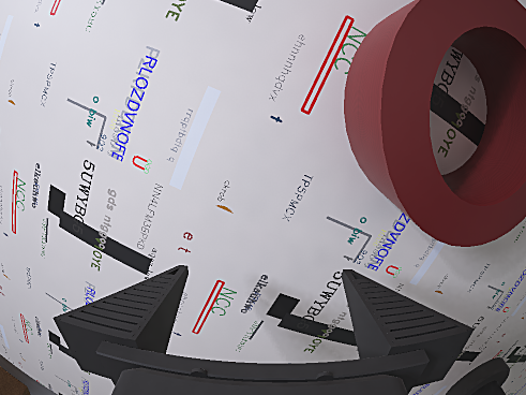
Q: How far do I need to slide sideways to line up with the spot at (96, 258)? A rough figure will do. Write numbers in words.
A: Left by eleven centimetres
Q: Along the gripper frame's vertical axis, how far is the roll of tape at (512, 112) from where the gripper points? A rough figure will do. Write numbers in words.
A: Up by eight centimetres
Q: Work out how much the end effector should move sideways and vertically to point at the spot at (120, 22). A rough figure will do. Write numbers in words.
A: Left by eight centimetres and up by twelve centimetres
Q: Determine how far the end effector tips are from the spot at (264, 255). A rough figure will do. Write numbers in words.
A: Three centimetres
Q: So how far away from us is the roll of tape in this picture? A rough figure will do. Write numbers in words.
A: Eleven centimetres
